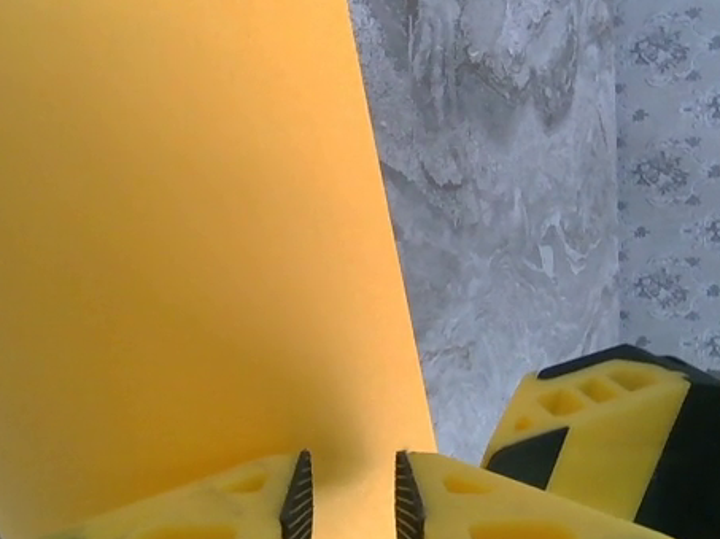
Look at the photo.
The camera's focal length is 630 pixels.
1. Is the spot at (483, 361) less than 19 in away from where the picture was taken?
Yes.
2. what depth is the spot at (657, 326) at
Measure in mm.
647 mm.
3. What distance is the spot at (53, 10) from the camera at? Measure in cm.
7.2 cm.
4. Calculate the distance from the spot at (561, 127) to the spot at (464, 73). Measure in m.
0.163 m.
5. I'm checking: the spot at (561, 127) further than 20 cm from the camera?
Yes.
